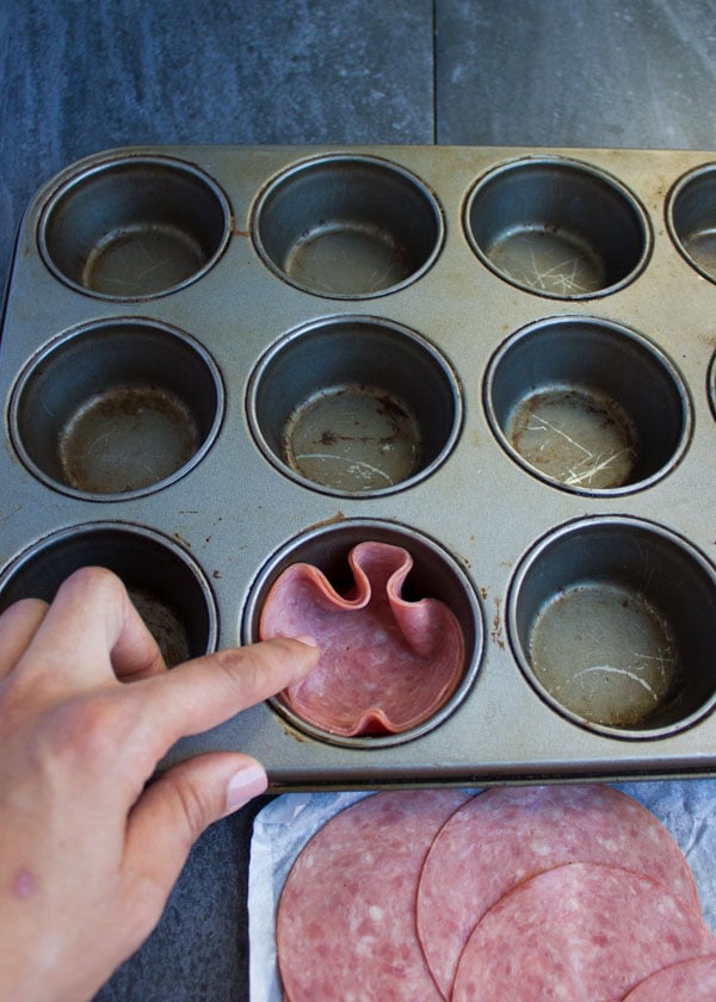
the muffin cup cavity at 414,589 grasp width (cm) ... 6.7
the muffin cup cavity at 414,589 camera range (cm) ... 40.4
